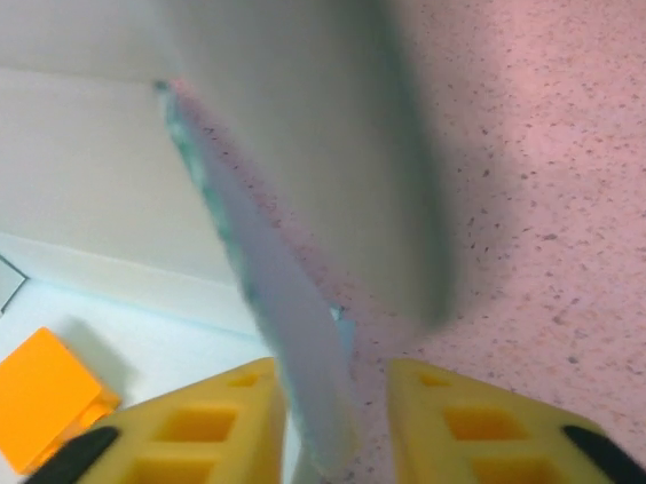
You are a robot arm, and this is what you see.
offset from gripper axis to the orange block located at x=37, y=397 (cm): 9.9 to the left / 4.7 down
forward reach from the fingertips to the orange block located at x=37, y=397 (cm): 3.6
